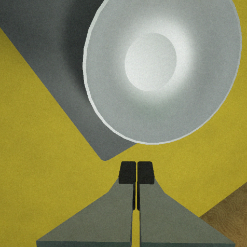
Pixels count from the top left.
Camera distance of the bowl at pixel (161, 65)?
Answer: It's 27.2 centimetres away.
Is the bowl at pixel (161, 65) left or right of the gripper, and by how much?
Answer: I'd say 3.5 centimetres right.
Up or down, going by the wrist camera, to point the end effector at the bowl at pixel (161, 65)?
Answer: Up.
